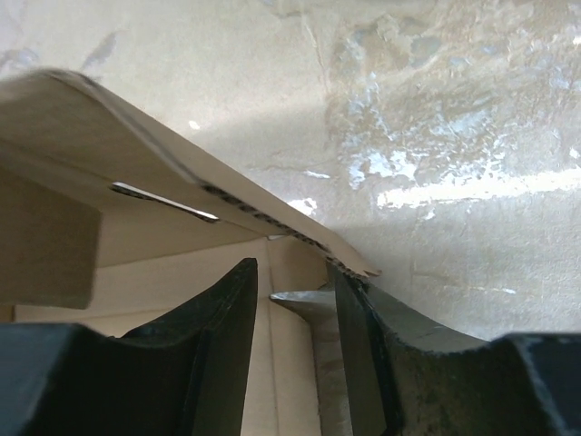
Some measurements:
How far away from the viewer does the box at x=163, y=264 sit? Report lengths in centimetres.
around 19 cm
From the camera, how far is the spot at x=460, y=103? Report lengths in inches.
around 6 in
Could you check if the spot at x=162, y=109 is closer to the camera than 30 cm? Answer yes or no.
yes
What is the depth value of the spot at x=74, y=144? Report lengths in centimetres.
around 8 cm
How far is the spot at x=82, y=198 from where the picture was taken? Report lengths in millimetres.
around 103 mm
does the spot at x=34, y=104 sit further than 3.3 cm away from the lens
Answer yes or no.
yes
